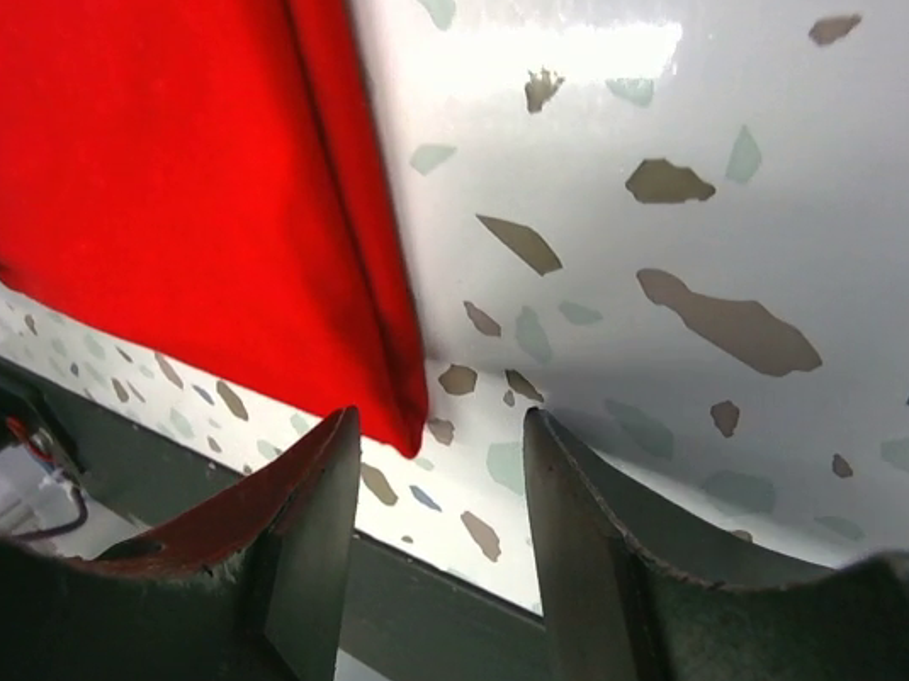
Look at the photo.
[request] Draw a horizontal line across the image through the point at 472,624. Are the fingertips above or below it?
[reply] In the image, the fingertips are above the point at 472,624.
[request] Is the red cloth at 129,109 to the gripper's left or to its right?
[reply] The answer is left.
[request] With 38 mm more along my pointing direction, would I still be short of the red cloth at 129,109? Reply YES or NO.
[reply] YES
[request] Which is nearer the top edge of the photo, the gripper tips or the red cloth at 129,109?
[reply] The red cloth at 129,109 is nearer the top of the photo than the gripper tips.
